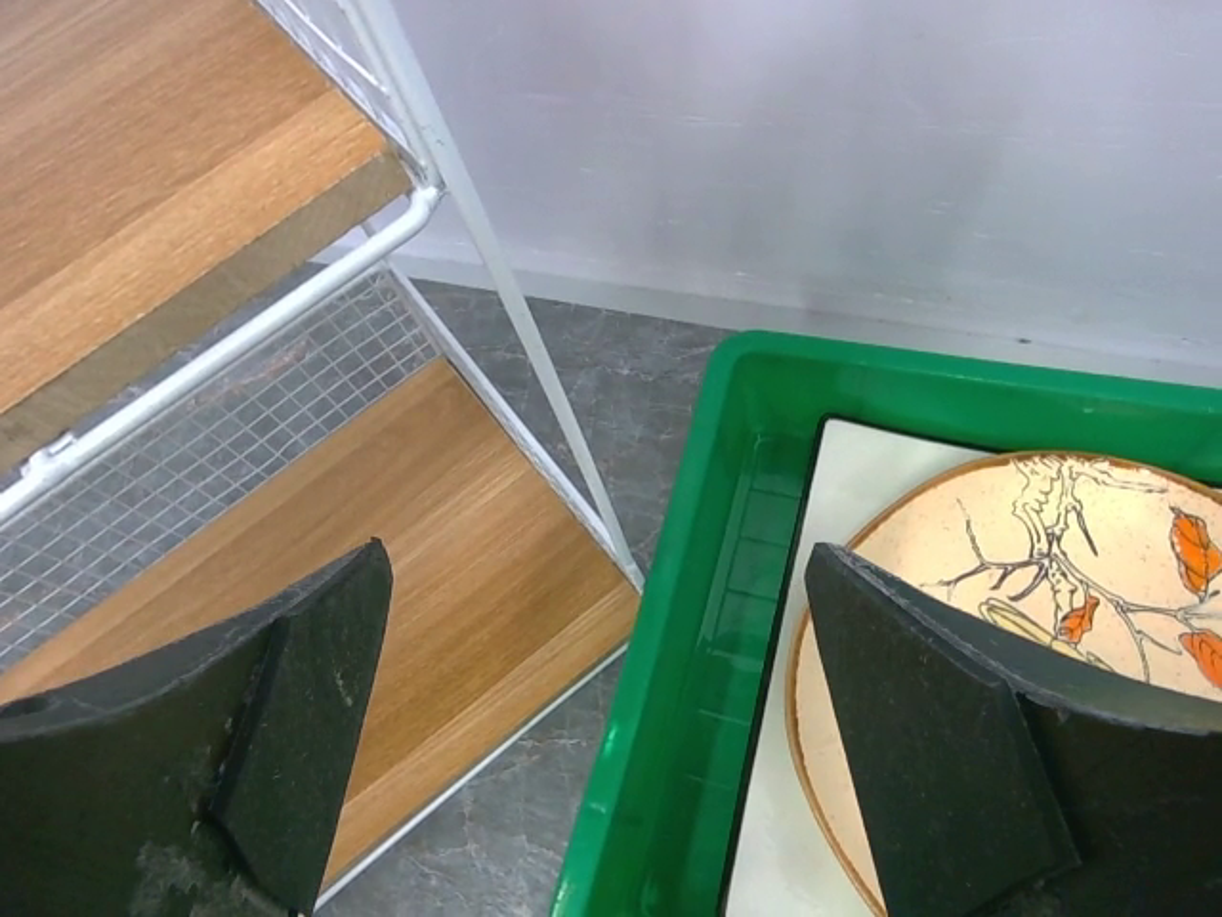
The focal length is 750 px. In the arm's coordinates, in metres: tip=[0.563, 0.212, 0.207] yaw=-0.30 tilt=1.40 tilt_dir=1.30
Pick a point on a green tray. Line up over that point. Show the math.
Green tray: at (655, 820)
Where the gripper would land: (683, 732)
Error right in the image ≈ -0.012 m
Error up in the image ≈ -0.031 m
Image right, in the arm's axes = (cos(yaw), sin(yaw)) = (cos(-0.30), sin(-0.30)) = (0.955, -0.296)
Image up, in the arm's axes = (-sin(yaw), cos(yaw)) = (0.296, 0.955)
Move = error right · image right + error up · image up = -0.012 · (0.955, -0.296) + (-0.031) · (0.296, 0.955) = (-0.021, -0.026) m
Goal = tip + move = (0.563, 0.212) + (-0.021, -0.026) = (0.542, 0.186) m
Distance to move = √((-0.021)² + (-0.026)²) = 0.033 m
Lined up to begin with (within 0.02 m)? 0.033 ≥ 0.02, so no
